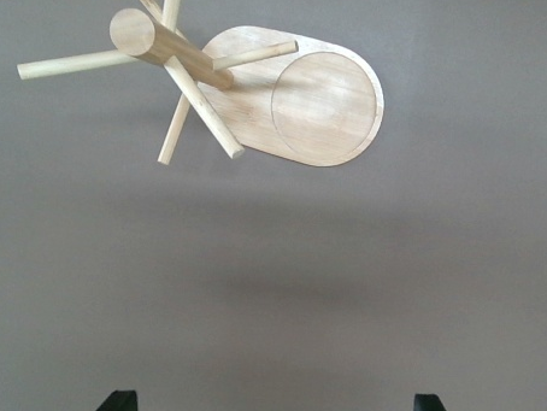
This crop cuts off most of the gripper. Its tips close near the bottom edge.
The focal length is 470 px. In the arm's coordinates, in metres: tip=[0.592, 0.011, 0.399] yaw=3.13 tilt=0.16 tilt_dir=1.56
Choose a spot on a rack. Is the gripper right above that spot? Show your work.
Rack: at (316, 104)
Where the gripper would land: (298, 194)
Error right in the picture ~ 0.023 m
Error up in the picture ~ 0.102 m
Picture right, in the arm's axes = (cos(yaw), sin(yaw)) = (cos(3.13), sin(3.13)) = (-1.000, 0.012)
Picture up, in the arm's axes = (-sin(yaw), cos(yaw)) = (-0.012, -1.000)
Move = error right * picture right + error up * picture up = 0.023 * (-1.000, 0.012) + 0.102 * (-0.012, -1.000) = (-0.024, -0.102) m
Goal = tip + move = (0.592, 0.011) + (-0.024, -0.102) = (0.568, -0.091) m
Distance to move = sqrt((-0.024)**2 + (-0.102)**2) = 0.105 m
Lined up (within 0.02 m)? 0.105 >= 0.02, so no
